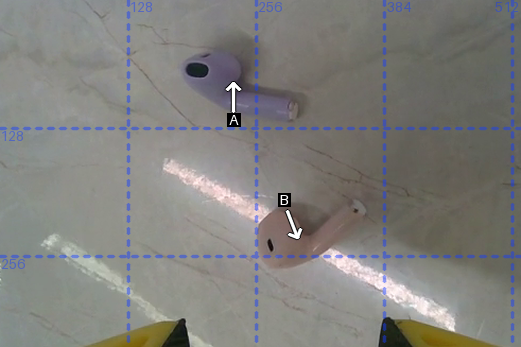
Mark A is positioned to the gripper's left.
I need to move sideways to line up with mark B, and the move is 0.2 inches to the right.
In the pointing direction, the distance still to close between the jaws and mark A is 1.8 inches.
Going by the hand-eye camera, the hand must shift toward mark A up.
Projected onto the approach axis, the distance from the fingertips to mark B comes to 1.3 inches.
